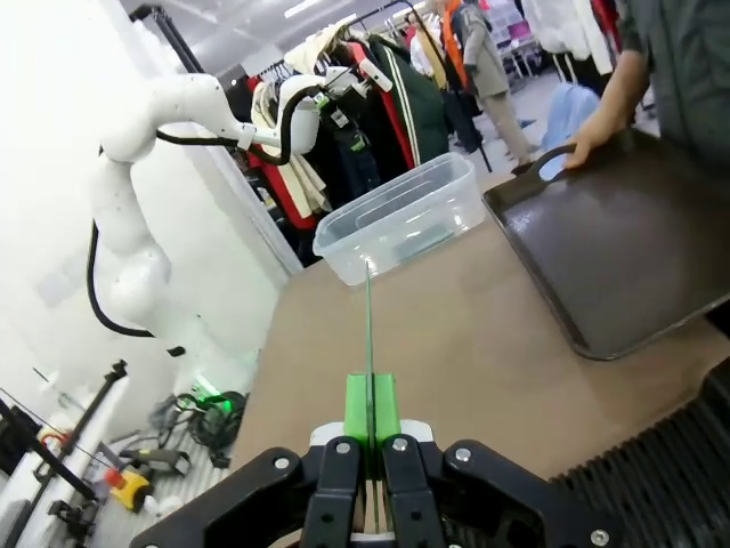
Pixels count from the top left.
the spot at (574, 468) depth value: 28.2 cm
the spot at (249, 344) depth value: 215.0 cm
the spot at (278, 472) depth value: 9.5 cm
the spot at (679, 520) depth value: 18.3 cm
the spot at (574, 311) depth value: 37.7 cm
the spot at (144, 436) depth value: 94.4 cm
